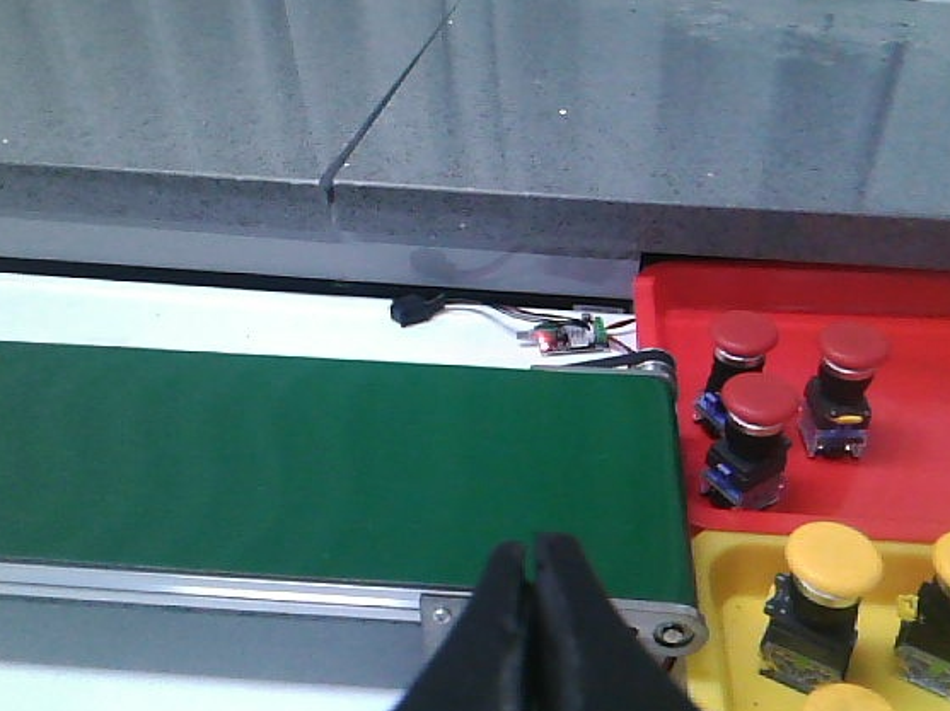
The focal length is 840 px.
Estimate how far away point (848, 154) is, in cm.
63.2
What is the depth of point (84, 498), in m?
0.371
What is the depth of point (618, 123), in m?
0.678
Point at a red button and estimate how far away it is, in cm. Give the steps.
Position in the image: (744, 335)
Endpoints: (713, 334), (776, 334)
Apparent size = 776 − 713 = 63 px
Physical size ≈ 3.4 cm
Depth = focal length × physical size ÷ apparent size = 840 × 3.4 ÷ 63 = 45.3 cm
